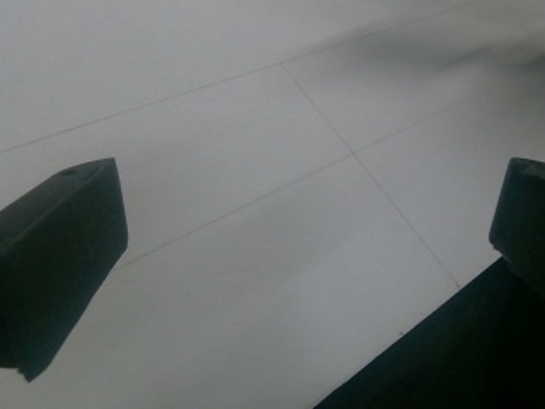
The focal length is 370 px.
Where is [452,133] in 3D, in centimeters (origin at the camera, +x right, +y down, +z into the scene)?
(13.7, -5.4, 27.5)

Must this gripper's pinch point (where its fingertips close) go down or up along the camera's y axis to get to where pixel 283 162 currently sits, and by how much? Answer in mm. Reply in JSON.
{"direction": "up", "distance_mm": 22}

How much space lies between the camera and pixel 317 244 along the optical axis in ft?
0.703

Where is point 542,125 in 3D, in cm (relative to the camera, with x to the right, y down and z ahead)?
(22.4, -6.6, 29.7)

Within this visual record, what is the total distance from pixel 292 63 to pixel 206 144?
0.101 metres

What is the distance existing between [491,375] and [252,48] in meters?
0.265

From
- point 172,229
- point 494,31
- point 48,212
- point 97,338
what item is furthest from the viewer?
point 494,31

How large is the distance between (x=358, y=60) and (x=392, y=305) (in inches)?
7.70

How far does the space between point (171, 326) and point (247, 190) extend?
0.087 metres

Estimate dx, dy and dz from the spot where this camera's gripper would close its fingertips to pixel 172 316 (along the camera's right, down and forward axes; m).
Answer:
(-0.057, 0.059, 0.075)

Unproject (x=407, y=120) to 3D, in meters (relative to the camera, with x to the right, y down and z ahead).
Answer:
(0.102, -0.063, 0.274)

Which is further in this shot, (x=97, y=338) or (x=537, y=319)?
(x=537, y=319)

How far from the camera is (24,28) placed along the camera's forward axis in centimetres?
25.4

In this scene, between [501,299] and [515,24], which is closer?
[501,299]

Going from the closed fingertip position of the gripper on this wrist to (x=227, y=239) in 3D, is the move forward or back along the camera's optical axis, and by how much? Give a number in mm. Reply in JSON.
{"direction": "forward", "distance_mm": 99}

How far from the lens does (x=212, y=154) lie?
23.1 centimetres

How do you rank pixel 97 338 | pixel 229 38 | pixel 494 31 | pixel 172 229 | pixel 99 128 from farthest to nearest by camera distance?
1. pixel 494 31
2. pixel 229 38
3. pixel 99 128
4. pixel 172 229
5. pixel 97 338

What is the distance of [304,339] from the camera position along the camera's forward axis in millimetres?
188

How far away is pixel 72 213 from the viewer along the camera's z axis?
7.0 cm

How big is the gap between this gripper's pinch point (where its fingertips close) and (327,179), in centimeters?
13.3

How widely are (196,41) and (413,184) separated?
0.188 meters

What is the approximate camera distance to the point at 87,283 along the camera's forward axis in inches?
2.97

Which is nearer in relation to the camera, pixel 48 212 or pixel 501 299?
pixel 48 212

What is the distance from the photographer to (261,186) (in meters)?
0.226

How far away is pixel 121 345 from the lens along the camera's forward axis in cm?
17.3

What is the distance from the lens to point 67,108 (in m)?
0.229

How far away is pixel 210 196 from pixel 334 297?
0.091 metres
